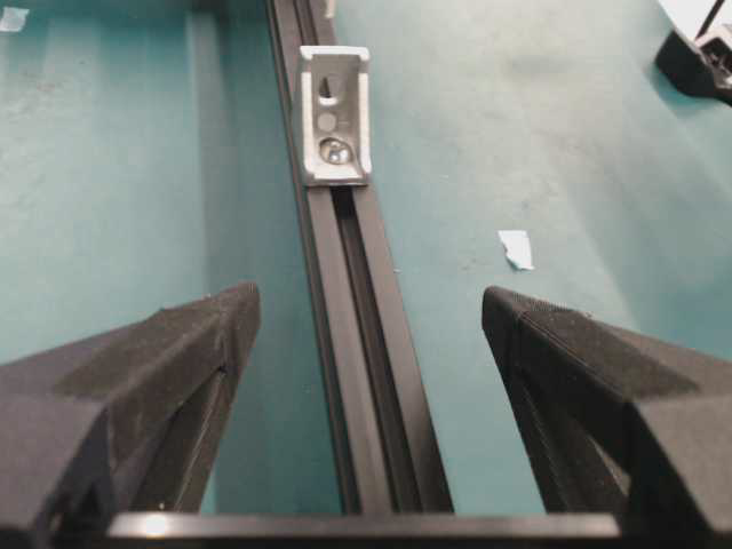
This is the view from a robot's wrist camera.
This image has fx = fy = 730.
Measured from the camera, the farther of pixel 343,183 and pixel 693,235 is pixel 693,235.
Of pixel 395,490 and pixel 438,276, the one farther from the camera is pixel 438,276.
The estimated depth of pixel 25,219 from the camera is 223 mm.
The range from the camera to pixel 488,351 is 219 mm.
